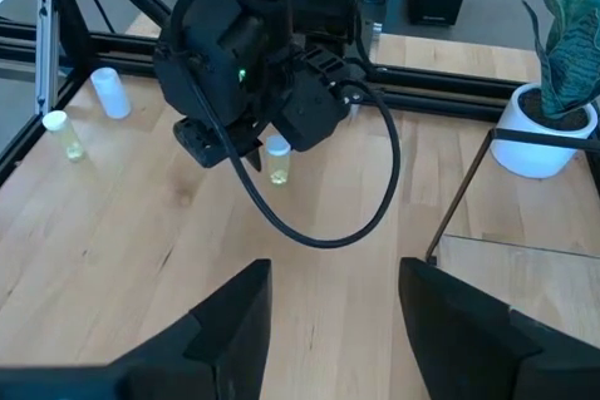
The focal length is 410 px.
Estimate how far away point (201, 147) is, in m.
0.345
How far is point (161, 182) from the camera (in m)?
0.494
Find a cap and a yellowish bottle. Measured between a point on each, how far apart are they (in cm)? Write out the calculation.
Cap: at (276, 152), depth ≈ 44.7 cm
Yellowish bottle: at (57, 122), depth ≈ 46.7 cm
Difference in the image plane ≈ 26.0 cm
Depth difference = 46.7 - 44.7 = 2.0 cm
Distance = sqrt(difference in the image plane^2 + depth difference^2) = sqrt(26.0^2 + 2.0^2) = 26.1 cm
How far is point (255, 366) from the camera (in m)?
0.080
